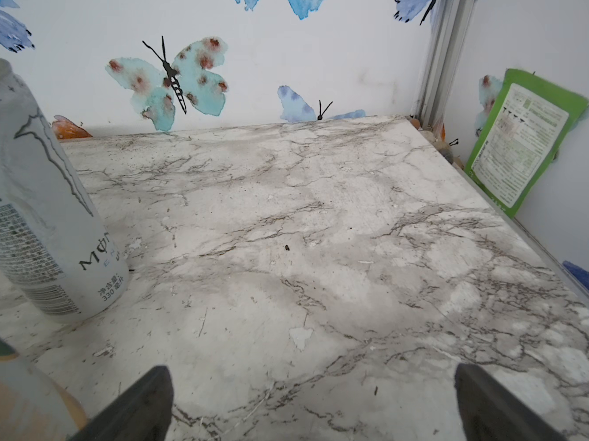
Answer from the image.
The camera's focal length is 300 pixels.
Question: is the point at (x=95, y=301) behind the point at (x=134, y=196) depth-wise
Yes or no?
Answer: no

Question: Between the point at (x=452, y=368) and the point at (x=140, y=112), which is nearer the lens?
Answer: The nearer one is the point at (x=452, y=368).

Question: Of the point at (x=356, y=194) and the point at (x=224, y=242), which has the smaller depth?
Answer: Looks like the point at (x=224, y=242).

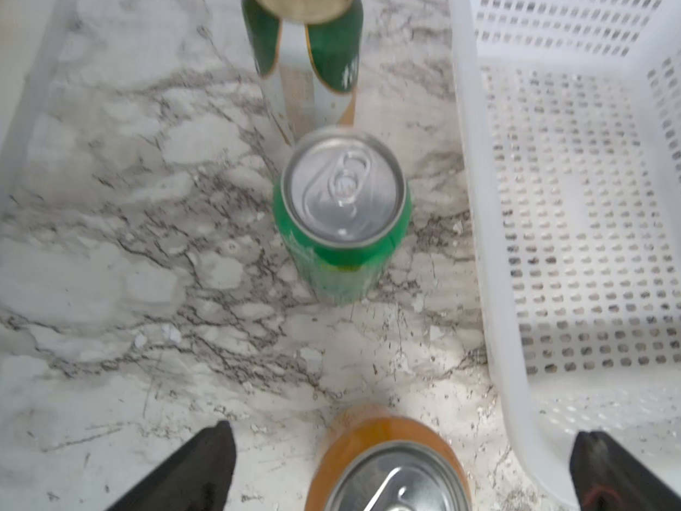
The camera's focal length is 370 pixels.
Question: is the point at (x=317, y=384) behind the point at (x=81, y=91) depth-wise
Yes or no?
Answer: no

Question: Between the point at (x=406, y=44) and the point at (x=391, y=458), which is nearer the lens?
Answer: The nearer one is the point at (x=391, y=458).

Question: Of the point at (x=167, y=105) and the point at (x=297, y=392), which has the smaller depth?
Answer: Looks like the point at (x=297, y=392).

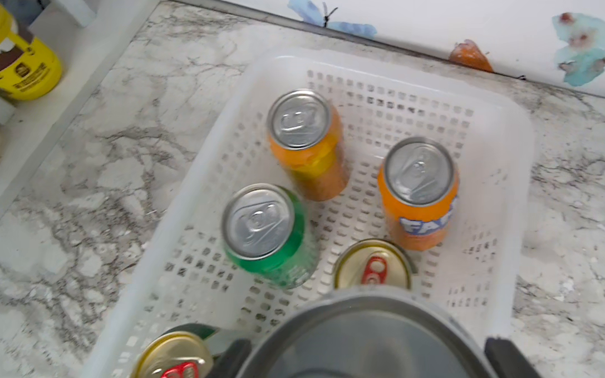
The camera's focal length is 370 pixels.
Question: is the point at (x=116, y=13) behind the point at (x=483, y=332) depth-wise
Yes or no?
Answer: yes

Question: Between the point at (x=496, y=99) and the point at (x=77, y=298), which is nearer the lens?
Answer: The nearer one is the point at (x=496, y=99).

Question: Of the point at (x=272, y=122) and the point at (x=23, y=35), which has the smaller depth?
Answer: Looks like the point at (x=272, y=122).

